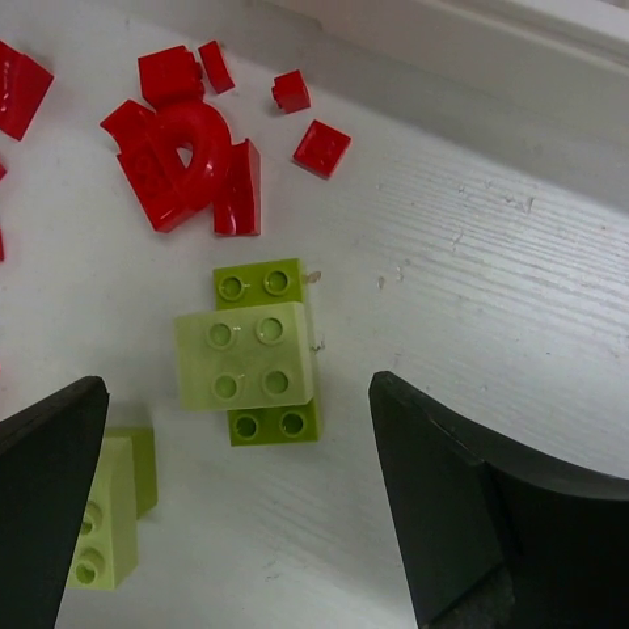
Operator: Does moving the green brick at 243,357 rightward, as the camera sees it, eat into the gap between it and the lime yellow-green studded plastic brick at 105,557?
Robot: No
Operator: From the camera's view, which side of the green brick at 243,357 should you push, right or left, to slide it away from the lime yellow-green studded plastic brick at 105,557?
Robot: Left
Operator: Scanning the photo bottom row first and moving up, which gets encountered earlier, the green brick at 243,357 or the lime yellow-green studded plastic brick at 105,557?
Robot: The lime yellow-green studded plastic brick
